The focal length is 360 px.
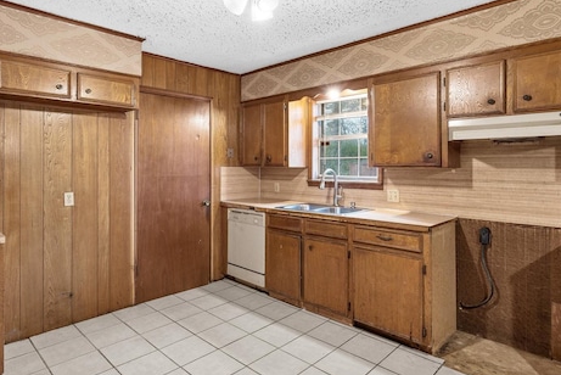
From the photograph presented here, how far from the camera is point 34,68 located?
102 inches

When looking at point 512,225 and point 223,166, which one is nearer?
point 512,225

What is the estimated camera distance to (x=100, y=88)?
2945mm

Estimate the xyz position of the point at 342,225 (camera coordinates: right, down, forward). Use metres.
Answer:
(0.52, 0.31, 3.06)

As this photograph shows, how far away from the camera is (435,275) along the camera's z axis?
8.67ft

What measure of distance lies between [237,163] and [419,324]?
105 inches

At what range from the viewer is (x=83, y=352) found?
8.68ft

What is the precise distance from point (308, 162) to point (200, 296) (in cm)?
185

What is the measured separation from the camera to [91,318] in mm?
3207

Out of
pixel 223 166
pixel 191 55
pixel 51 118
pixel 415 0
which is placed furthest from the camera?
pixel 223 166

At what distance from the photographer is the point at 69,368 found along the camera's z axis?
2.44 meters

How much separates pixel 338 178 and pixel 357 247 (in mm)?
1087

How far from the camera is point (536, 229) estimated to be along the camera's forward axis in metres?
2.60

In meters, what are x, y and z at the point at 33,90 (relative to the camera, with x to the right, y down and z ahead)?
(-1.86, -0.73, 2.58)

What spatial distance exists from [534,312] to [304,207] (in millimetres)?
1978

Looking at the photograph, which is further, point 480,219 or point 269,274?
point 269,274

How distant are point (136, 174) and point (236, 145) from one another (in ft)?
4.44

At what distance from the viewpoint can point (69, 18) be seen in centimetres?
272

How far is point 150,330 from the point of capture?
3.00 meters

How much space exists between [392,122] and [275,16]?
132 cm

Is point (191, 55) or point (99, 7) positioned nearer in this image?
point (99, 7)

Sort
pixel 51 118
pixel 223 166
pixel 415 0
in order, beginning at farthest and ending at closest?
pixel 223 166
pixel 51 118
pixel 415 0

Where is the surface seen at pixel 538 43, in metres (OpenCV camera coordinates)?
(1.71, -0.96, 2.33)
